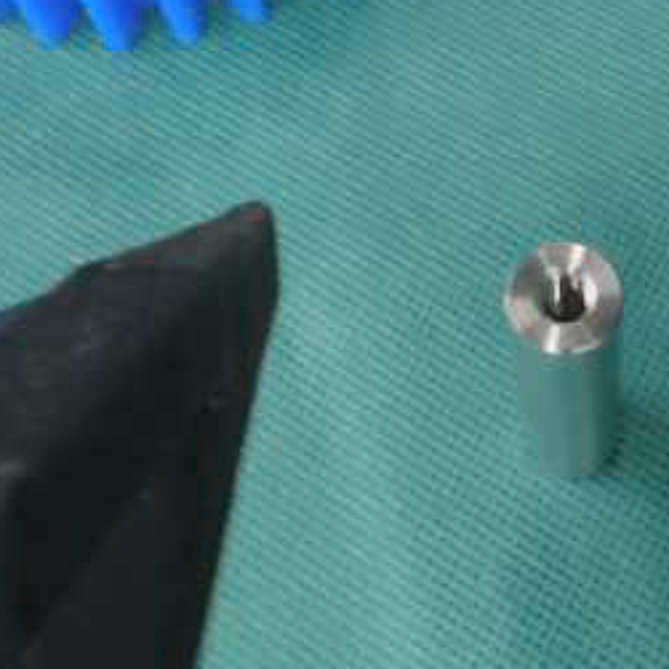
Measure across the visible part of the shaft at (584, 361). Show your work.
Real size ≈ 1.0 cm
Edges: (523, 361), (619, 361)
Size in the image = 619 - 523 = 96 px
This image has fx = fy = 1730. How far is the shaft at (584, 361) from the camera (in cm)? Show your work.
Depth = focal length * real size / size in the image = 1730 * 1.0 / 96 = 18.0 cm
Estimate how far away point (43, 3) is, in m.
0.23
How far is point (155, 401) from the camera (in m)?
0.12
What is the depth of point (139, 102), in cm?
23.4
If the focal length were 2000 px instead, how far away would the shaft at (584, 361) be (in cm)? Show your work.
Depth = focal length * real size / size in the image = 2000 * 1.0 / 96 = 20.8 cm
